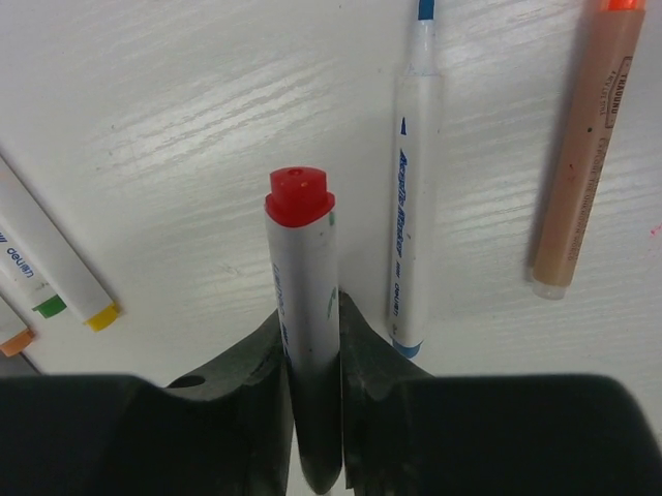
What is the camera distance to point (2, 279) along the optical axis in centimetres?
15.9

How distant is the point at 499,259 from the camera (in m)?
0.135

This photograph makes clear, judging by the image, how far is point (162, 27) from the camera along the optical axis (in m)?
0.116

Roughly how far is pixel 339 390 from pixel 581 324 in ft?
0.313

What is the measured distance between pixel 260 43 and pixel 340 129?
0.108 ft

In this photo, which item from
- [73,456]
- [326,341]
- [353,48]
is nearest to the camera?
[73,456]

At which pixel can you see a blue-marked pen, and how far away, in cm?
(414,207), 12.3 cm

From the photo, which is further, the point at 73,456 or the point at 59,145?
the point at 59,145

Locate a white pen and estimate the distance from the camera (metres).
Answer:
(300, 248), 0.081 metres

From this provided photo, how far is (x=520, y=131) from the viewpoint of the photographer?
0.387ft

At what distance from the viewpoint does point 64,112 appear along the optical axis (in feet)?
0.426

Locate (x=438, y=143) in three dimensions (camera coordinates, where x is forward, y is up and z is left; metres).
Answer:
(0.118, 0.031, -0.030)

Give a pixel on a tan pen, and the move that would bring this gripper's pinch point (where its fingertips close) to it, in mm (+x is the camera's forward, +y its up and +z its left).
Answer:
(584,155), offset (-37, 46, -75)

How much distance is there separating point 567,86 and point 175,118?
0.115 metres

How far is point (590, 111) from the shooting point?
0.109 m

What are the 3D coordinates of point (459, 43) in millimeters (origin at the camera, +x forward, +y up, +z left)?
(110, 56, -34)

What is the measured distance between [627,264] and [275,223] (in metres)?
0.119

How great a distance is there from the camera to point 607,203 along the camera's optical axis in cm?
12.4

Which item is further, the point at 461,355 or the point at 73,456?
the point at 461,355

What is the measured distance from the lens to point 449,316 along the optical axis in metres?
0.146
